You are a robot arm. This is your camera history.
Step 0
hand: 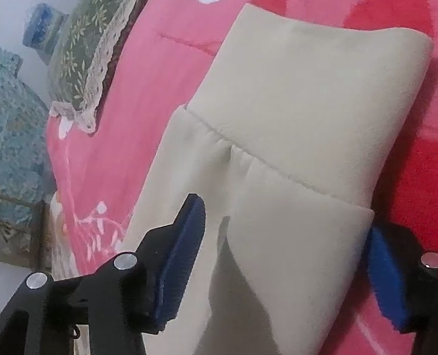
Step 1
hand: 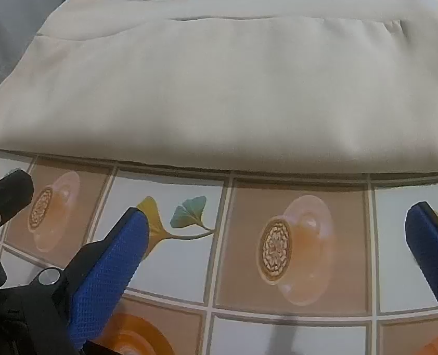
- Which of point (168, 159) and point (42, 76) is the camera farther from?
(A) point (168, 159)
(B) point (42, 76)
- B
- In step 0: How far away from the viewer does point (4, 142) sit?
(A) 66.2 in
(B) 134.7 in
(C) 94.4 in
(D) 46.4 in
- A
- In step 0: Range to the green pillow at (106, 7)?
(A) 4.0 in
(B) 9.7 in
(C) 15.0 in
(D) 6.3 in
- C
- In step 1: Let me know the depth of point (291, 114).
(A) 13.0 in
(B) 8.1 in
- B
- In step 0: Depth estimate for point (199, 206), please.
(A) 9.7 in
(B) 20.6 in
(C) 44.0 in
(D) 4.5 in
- D
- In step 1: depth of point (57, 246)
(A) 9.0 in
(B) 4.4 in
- A
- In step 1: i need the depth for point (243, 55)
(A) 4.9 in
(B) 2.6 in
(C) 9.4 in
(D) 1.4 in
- C
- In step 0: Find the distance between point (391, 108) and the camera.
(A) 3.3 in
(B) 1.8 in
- A
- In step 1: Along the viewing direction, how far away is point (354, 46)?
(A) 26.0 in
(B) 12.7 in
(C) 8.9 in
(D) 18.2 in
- C
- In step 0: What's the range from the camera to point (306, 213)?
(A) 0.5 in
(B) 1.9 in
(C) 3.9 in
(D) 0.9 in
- C
